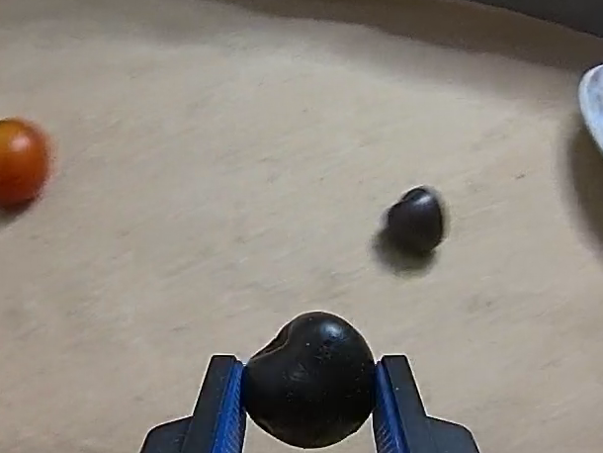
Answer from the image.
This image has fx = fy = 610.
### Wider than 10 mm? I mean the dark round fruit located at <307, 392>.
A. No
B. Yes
B. Yes

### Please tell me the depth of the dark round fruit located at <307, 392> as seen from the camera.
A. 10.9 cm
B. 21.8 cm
A. 10.9 cm

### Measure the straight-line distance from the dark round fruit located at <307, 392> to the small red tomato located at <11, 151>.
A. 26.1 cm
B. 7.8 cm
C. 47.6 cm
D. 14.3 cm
D. 14.3 cm

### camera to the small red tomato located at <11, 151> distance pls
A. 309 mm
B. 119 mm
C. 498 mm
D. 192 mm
D. 192 mm

